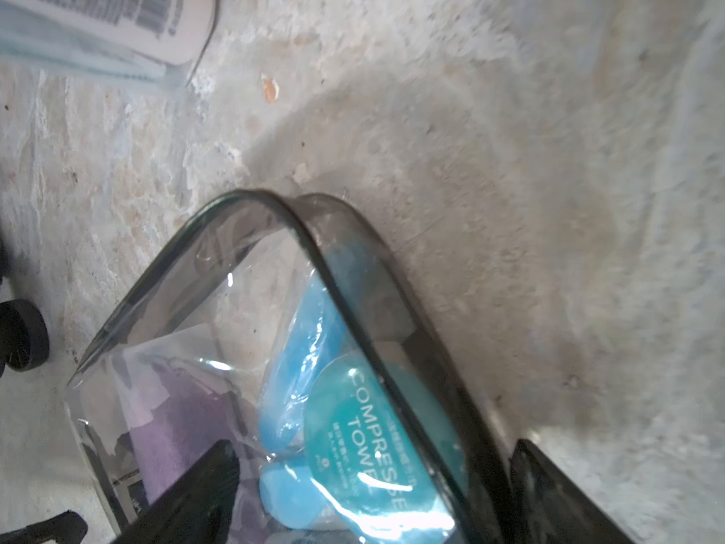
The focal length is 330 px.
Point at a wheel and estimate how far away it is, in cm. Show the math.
Position in the image: (19, 318)
Opposite edges: (14, 300), (32, 368)
Size in the image = √((32 − 14)² + (368 − 300)²) = 70 px
Physical size ≈ 5.5 cm
Distance = focal length × physical size / size in the image = 330 × 5.5 / 70 = 25.9 cm
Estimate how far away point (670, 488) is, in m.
0.096
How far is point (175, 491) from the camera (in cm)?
7.1
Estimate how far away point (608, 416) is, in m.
0.100
